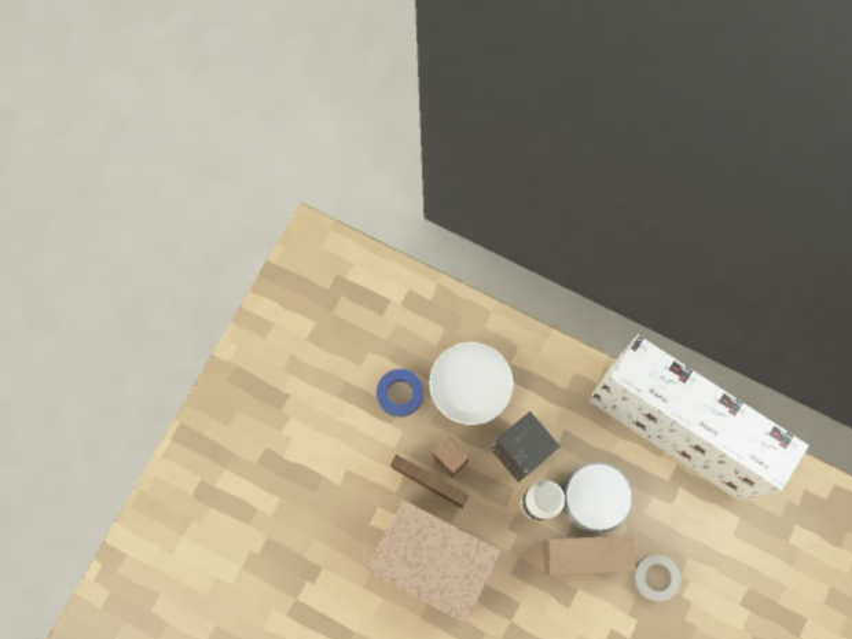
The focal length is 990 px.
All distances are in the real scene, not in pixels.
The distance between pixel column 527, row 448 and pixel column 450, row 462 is 0.096 m.
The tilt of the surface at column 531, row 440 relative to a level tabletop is 0°.
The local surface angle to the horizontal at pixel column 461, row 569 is 0°.
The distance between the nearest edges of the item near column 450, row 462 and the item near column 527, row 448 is 0.033 m.
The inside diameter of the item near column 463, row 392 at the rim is 0.100 m.
